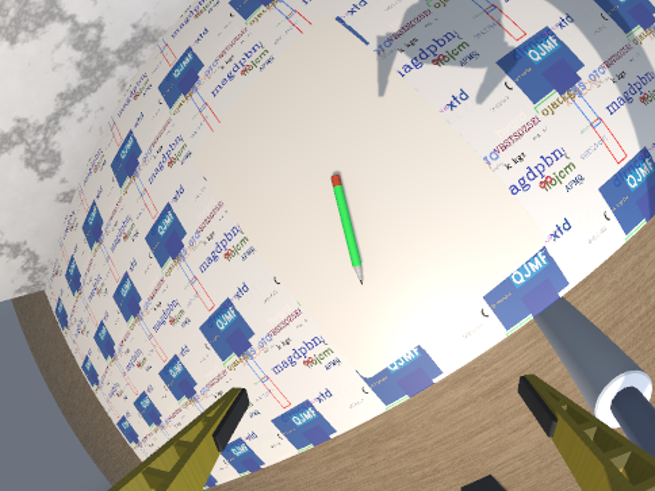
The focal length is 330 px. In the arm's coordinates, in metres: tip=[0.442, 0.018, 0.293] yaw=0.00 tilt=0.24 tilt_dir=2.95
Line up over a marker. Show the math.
Marker: pixel (347, 225)
Going straight down, the gripper lands at: (435, 259)
Gap right in the image ≈ -0.096 m
Gap up in the image ≈ 0.041 m
Image right, in the arm's axes = (cos(yaw), sin(yaw)) = (cos(0.00), sin(0.00)) = (1.000, 0.000)
Image up, in the arm's axes = (-sin(yaw), cos(yaw)) = (0.000, 1.000)
Move = gap right · image right + gap up · image up = -0.096 · (1.000, 0.000) + 0.041 · (0.000, 1.000) = (-0.096, 0.041) m
New position = tip + move = (0.442, 0.018) + (-0.096, 0.041) = (0.346, 0.059) m
Distance to move = √((-0.096)² + 0.041²) = 0.104 m
Already lined up (within 0.02 m)? 0.104 ≥ 0.02, so no
